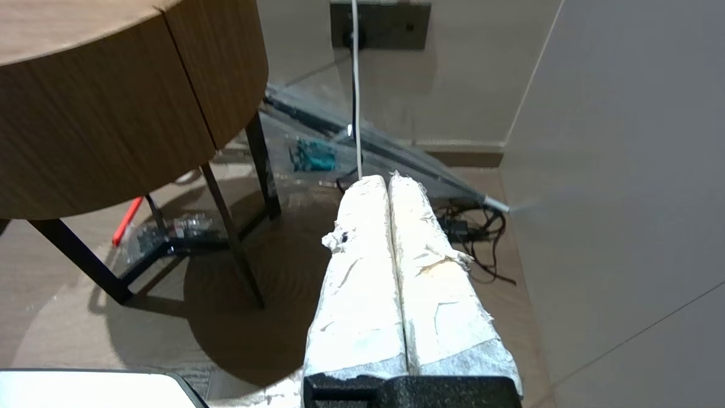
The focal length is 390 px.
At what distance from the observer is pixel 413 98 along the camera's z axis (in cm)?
85.1

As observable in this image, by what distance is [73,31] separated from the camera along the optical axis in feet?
0.89

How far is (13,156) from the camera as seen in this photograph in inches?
11.84

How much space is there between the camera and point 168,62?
32.4 centimetres

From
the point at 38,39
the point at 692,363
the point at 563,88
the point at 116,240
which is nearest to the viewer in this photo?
the point at 38,39

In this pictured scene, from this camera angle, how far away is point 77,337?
2.316ft

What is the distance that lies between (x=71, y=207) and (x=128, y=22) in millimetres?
183

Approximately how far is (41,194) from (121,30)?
0.17 meters

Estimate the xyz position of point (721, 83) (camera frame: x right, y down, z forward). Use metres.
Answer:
(0.330, -0.111, 0.372)

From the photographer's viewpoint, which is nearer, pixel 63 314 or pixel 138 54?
pixel 138 54

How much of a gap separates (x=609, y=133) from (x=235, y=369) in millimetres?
700

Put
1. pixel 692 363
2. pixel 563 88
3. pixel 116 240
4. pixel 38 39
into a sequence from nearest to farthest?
pixel 38 39 → pixel 692 363 → pixel 563 88 → pixel 116 240

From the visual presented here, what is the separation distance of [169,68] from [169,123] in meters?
0.05

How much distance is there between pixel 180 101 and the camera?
1.159 feet

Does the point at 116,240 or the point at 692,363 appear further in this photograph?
the point at 116,240

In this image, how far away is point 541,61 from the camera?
0.76 metres

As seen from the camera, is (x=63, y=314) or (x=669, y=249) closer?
(x=669, y=249)

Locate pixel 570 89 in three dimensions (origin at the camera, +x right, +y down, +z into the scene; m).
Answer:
(0.339, -0.186, 0.653)

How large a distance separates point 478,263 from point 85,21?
0.75 m

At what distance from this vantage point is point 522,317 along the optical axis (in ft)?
2.51

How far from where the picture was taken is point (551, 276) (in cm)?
70.7

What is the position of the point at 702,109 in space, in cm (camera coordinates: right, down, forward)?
(33.0, -9.2, 39.1)

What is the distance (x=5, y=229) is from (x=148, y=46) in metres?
0.82
